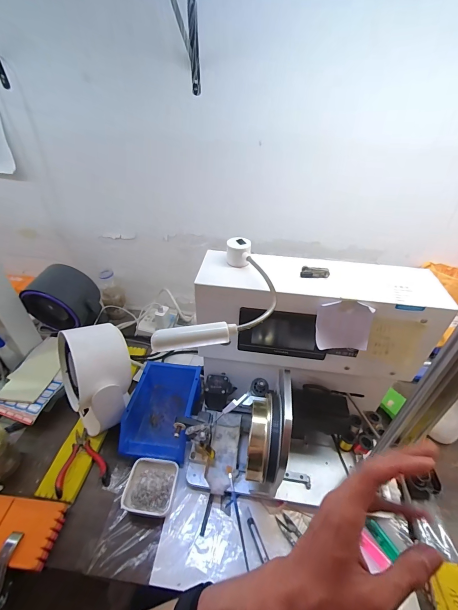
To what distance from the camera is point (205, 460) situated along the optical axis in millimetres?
518

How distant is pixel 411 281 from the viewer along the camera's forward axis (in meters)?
0.413

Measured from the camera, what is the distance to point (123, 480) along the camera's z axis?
50.8 centimetres

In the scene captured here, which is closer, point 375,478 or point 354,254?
point 375,478

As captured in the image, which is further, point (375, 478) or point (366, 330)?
point (366, 330)

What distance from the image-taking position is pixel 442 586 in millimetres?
400

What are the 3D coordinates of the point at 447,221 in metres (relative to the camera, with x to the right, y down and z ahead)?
(0.486, -0.185, 0.632)

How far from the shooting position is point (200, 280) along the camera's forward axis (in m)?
0.402

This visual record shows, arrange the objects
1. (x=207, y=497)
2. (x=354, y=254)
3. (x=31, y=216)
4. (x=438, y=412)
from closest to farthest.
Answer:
(x=438, y=412), (x=207, y=497), (x=354, y=254), (x=31, y=216)

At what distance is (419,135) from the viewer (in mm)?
562

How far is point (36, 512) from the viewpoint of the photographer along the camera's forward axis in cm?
45.4

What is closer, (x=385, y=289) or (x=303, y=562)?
(x=303, y=562)

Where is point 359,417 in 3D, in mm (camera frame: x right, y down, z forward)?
(257, 222, 562)

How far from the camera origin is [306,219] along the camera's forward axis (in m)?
0.675

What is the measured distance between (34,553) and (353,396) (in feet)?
1.903

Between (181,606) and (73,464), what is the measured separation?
0.368m

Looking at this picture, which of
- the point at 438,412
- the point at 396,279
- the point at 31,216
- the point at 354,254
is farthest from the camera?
the point at 31,216

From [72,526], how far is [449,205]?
3.102 ft

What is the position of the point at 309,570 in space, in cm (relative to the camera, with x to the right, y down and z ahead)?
(6.0, 20.0, 21.4)

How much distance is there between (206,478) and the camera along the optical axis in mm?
500

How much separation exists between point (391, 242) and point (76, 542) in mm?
846

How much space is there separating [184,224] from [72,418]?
51.1 cm

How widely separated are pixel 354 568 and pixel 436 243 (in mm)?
685
